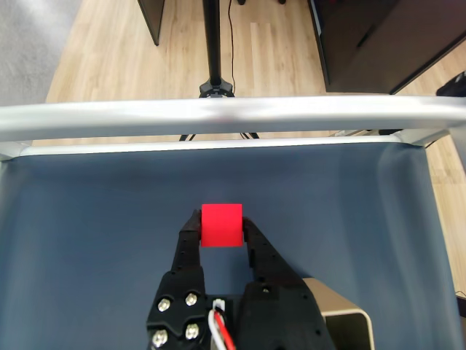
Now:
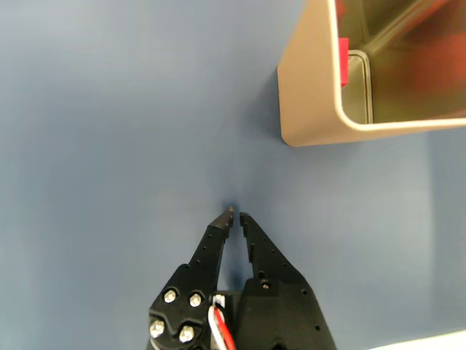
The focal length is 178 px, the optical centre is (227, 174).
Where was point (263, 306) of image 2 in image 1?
on the gripper
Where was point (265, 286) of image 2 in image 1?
on the gripper
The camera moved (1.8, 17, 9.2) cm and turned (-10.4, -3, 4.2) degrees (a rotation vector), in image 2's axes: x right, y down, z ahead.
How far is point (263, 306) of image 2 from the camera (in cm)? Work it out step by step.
In image 1: it moves with the camera, so can't triangulate
Estimated depth ≈ 7.5 cm
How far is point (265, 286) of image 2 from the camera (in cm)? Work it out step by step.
In image 1: it moves with the camera, so can't triangulate
Estimated depth ≈ 8.4 cm
